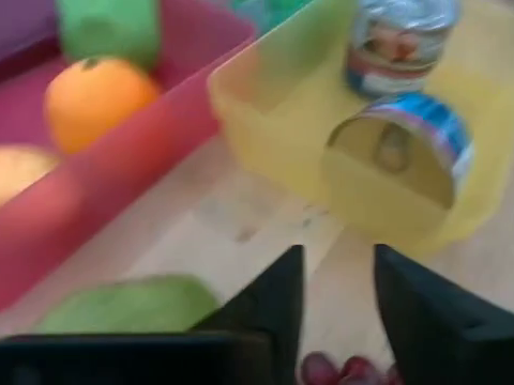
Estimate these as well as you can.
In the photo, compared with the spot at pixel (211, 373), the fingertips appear higher.
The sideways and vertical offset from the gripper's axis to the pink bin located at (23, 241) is 15.9 cm to the left and 2.8 cm down.
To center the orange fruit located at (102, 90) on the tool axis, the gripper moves 13.0 cm to the left and 4.5 cm up.
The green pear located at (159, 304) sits 11.4 cm from the gripper's fingertips.
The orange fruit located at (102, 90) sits 17.9 cm from the gripper's fingertips.
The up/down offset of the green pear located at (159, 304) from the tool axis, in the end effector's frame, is 5.7 cm down.
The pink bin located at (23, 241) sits 17.4 cm from the gripper's fingertips.
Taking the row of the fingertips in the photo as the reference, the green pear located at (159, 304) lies below it.
